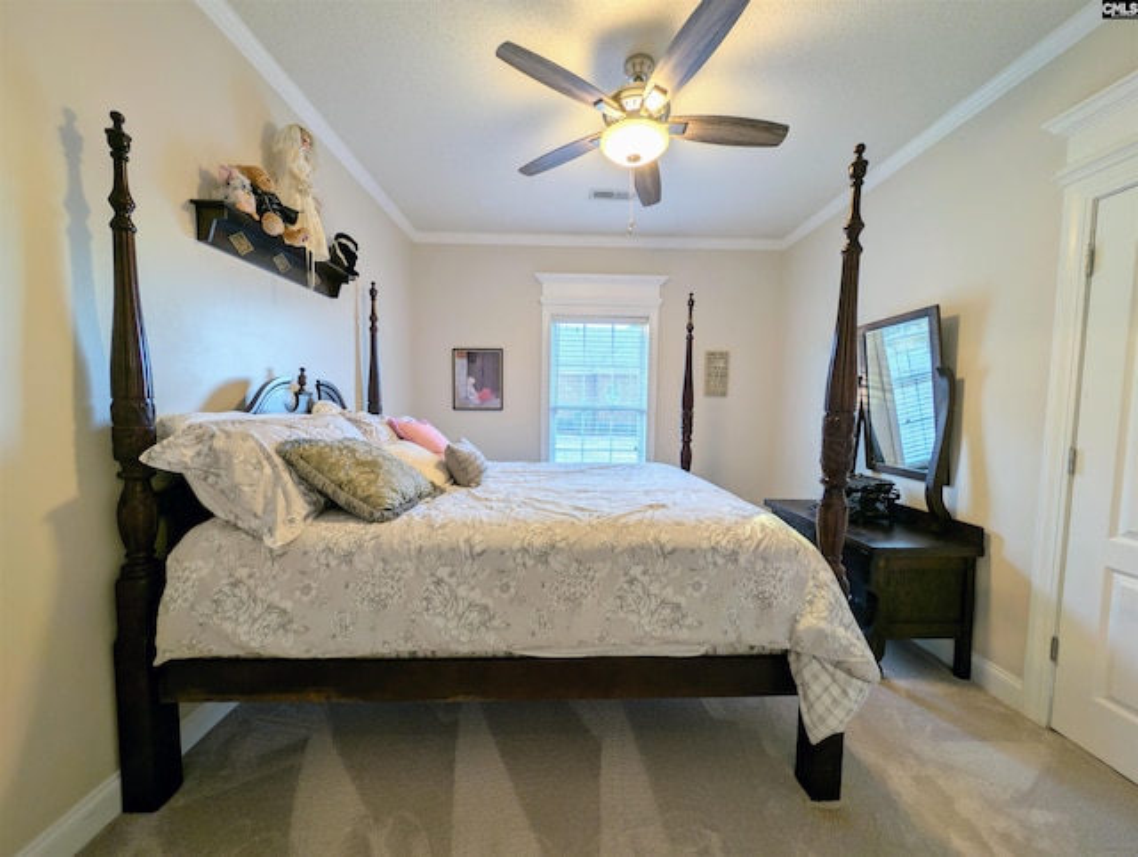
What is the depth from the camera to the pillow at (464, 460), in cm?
220.5
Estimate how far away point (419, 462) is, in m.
2.184
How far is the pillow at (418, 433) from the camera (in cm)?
255.1
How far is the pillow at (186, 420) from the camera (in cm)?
142.2
